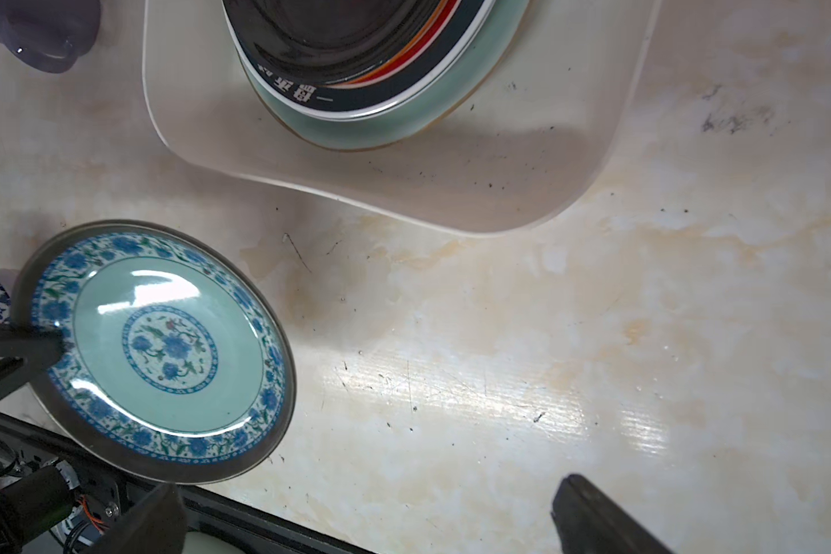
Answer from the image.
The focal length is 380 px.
### how do i move the hand so it points straight at the lavender mug, left/right and up/down
(in metres)
Left by 0.264 metres; up by 0.135 metres

### Operator question: how far should I jog the arm left/right and up/down to center on the black plate at (326, 14)? (in metres)
Left by 0.023 metres; up by 0.116 metres

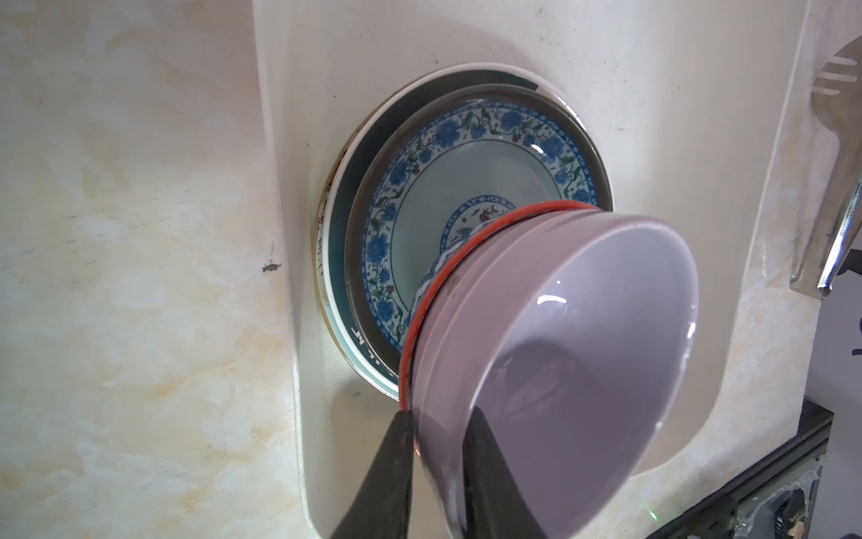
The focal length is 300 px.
### how do i move the hand so it points straight at the blue-flowered plate at (492, 152), left/right and up/down
(in metres)
Right by 0.033 metres; up by 0.063 metres

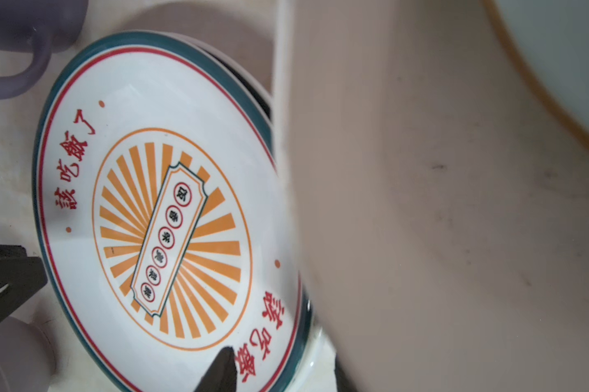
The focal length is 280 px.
### how do i move the hand so it points straight at the lavender mug, left/right and up/down
(in metres)
Left by 0.131 metres; up by 0.106 metres

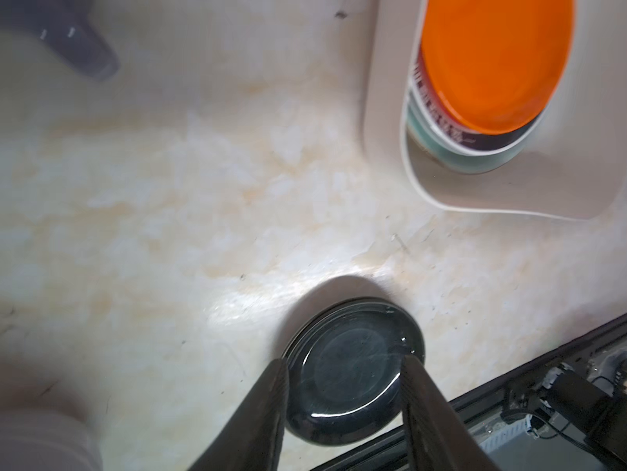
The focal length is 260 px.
### how do i move the hand so it points straight at the orange plate at (495, 48), left/right and up/down
(in metres)
Right by 0.131 metres; up by 0.113 metres

